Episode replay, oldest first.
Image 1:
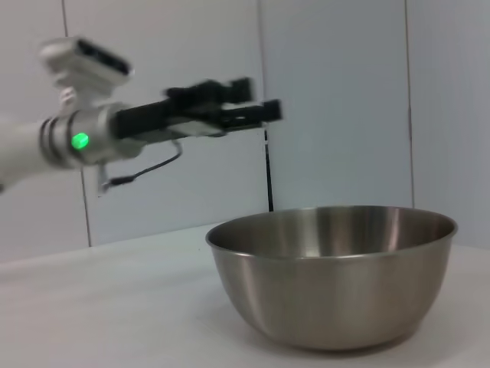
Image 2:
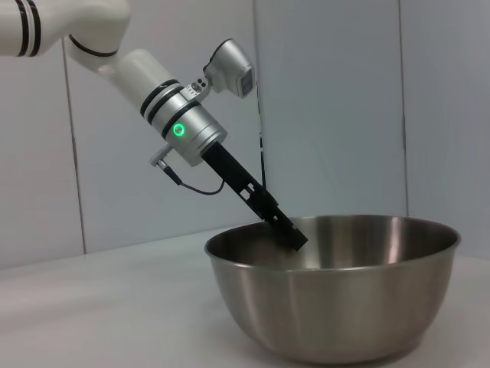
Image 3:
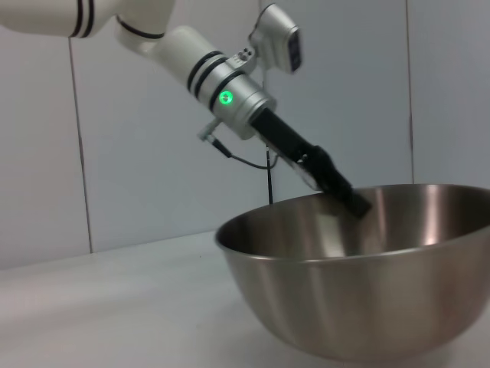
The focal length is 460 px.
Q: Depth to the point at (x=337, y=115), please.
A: 84.4cm
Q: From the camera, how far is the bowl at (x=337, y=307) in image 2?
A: 31.8cm
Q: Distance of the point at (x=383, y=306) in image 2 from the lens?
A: 32.0cm
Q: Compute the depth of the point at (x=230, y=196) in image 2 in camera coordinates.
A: 100.2cm
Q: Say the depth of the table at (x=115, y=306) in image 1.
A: 51.3cm
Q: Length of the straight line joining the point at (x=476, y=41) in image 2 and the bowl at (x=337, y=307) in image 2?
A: 45.3cm
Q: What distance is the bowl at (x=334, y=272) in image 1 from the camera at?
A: 31.9cm
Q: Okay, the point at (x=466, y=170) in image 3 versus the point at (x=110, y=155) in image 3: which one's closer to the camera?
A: The point at (x=466, y=170) in image 3
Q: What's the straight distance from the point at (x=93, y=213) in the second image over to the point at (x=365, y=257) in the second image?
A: 54.9cm
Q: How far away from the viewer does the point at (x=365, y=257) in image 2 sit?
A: 47.3cm
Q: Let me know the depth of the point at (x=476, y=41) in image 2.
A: 60.2cm
